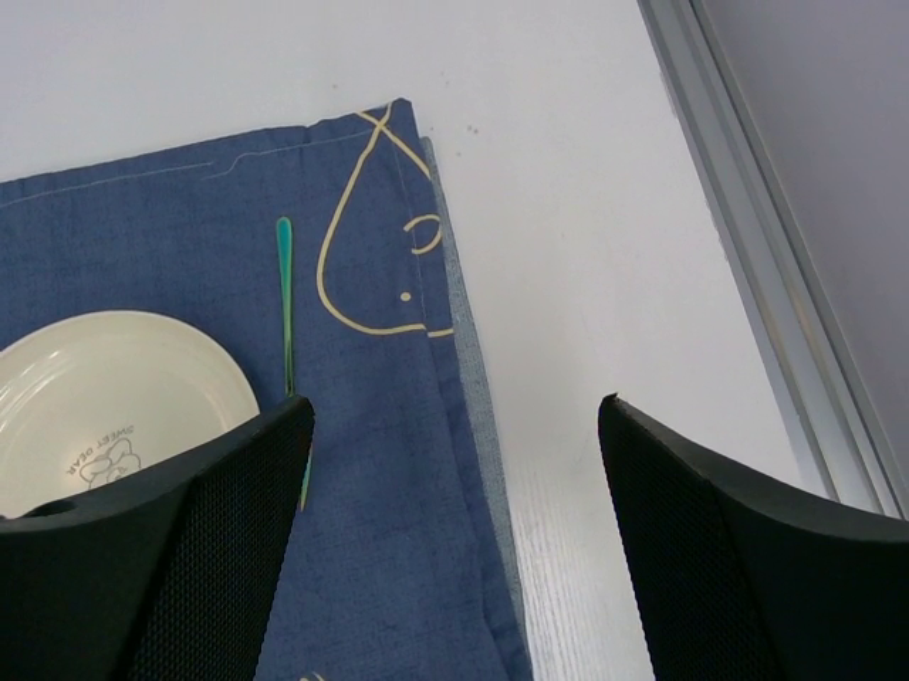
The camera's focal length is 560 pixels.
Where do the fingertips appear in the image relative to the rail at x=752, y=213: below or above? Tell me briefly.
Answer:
In the image, the fingertips are below the rail at x=752, y=213.
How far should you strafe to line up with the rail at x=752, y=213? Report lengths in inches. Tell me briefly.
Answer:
9.8 in to the right, roughly.
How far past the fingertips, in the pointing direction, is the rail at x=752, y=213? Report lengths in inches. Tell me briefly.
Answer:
11.8 in in the pointing direction.
